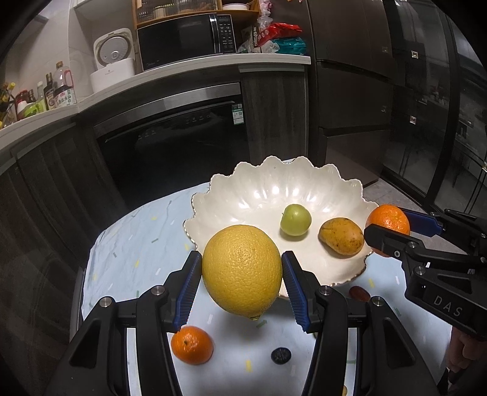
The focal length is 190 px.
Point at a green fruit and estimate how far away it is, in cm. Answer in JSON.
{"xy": [295, 220], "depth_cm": 25.9}
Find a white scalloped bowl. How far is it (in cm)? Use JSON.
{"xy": [262, 195], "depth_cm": 36.3}
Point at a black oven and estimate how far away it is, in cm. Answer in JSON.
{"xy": [170, 146], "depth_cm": 66.1}
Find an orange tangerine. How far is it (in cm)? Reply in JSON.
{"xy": [388, 218], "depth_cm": 11.5}
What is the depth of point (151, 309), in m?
0.061
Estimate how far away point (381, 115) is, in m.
0.834
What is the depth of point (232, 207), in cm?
33.8
